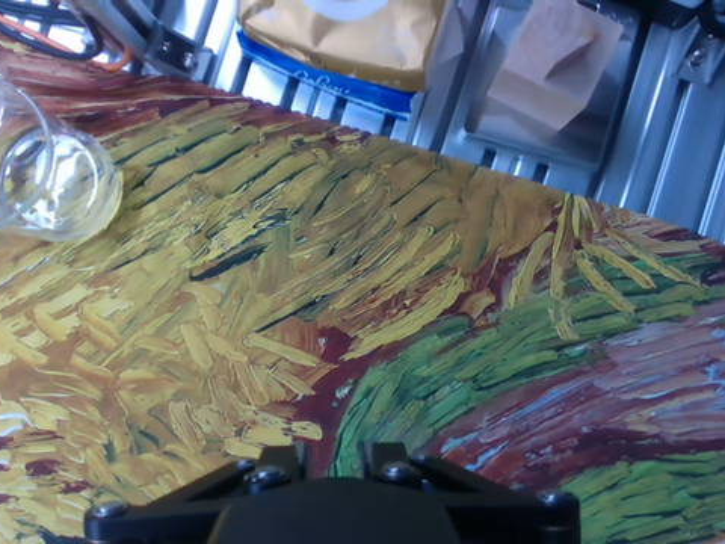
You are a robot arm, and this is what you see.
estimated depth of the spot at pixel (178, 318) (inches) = 19.9
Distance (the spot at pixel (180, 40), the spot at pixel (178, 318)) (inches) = 8.1
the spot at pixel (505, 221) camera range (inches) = 19.8
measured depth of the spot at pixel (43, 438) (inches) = 19.8
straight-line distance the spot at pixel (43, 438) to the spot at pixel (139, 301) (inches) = 4.9
